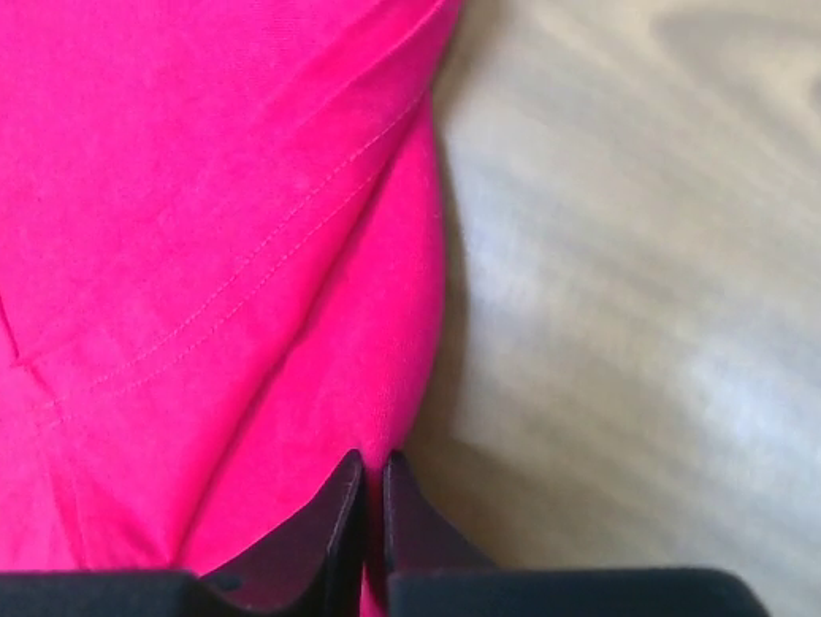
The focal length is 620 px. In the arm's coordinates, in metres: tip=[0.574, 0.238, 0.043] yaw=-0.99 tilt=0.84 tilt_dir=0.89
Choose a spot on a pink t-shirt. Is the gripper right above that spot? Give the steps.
Pink t-shirt: at (167, 284)
Spot straight below the gripper: (400, 449)
Error right in the picture ~ -0.068 m
Error up in the picture ~ 0.046 m
Picture right, in the arm's axes = (cos(yaw), sin(yaw)) = (cos(-0.99), sin(-0.99)) = (0.549, -0.836)
Picture up, in the arm's axes = (-sin(yaw), cos(yaw)) = (0.836, 0.549)
Move = error right * picture right + error up * picture up = -0.068 * (0.549, -0.836) + 0.046 * (0.836, 0.549) = (0.001, 0.082) m
Target = tip + move = (0.574, 0.238) + (0.001, 0.082) = (0.575, 0.320) m
Length of the move = sqrt(0.001**2 + 0.082**2) = 0.082 m
Lined up (within 0.02 m)? 0.082 >= 0.02, so no
